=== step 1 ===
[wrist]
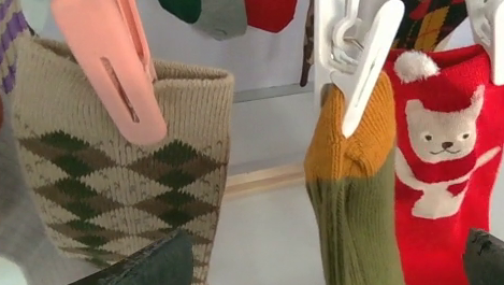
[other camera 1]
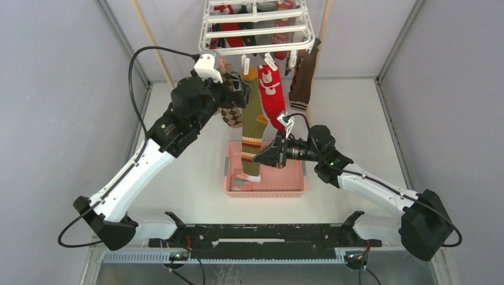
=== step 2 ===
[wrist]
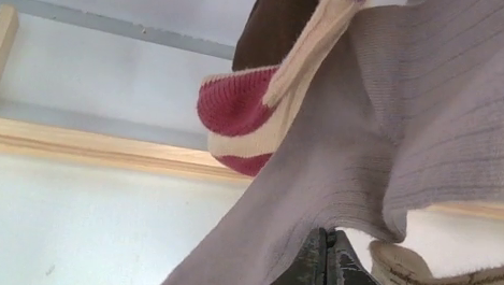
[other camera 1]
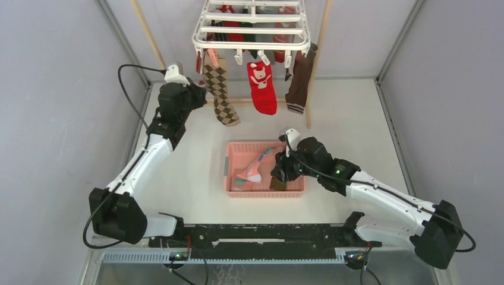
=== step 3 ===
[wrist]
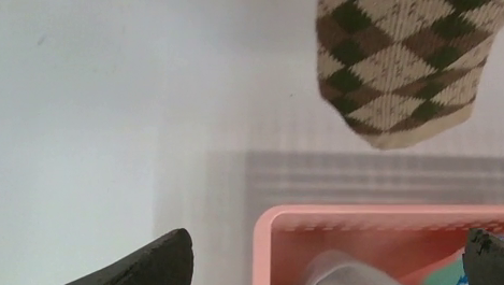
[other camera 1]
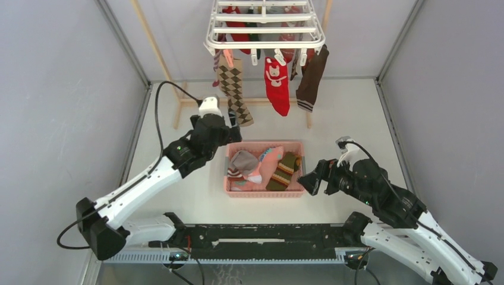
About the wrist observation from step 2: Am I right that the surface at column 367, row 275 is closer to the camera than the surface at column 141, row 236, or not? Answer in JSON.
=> {"value": true}
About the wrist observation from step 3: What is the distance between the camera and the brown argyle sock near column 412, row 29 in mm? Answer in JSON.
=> {"value_mm": 162}
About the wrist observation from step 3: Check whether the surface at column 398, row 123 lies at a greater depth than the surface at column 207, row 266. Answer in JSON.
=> {"value": false}
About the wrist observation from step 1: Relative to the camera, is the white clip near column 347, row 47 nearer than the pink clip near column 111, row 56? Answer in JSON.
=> {"value": false}
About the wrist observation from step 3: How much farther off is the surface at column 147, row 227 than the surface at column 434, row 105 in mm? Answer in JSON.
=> {"value_mm": 172}
